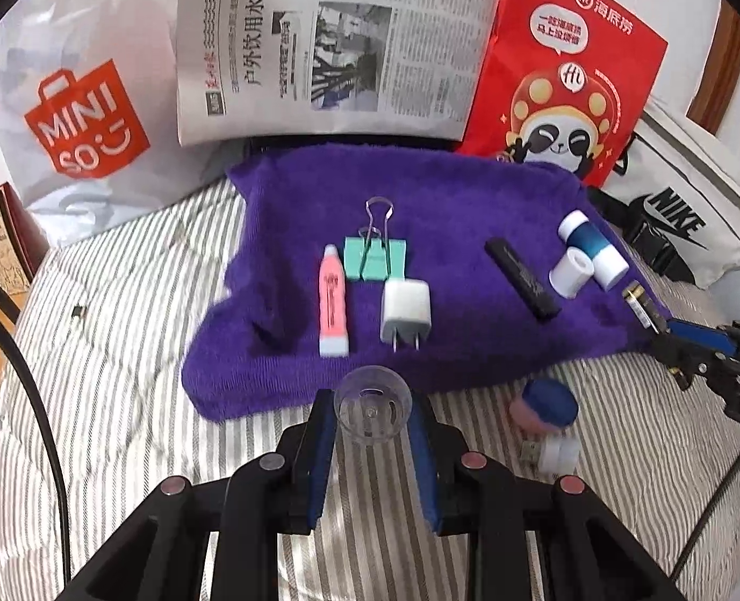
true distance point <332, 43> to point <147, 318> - 10 inches
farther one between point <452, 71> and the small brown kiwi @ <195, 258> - No small brown kiwi visible
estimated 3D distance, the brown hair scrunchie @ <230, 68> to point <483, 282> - Not in view
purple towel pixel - <462, 195>
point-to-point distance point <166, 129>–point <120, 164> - 2 inches
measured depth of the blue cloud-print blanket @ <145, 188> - Not in the image
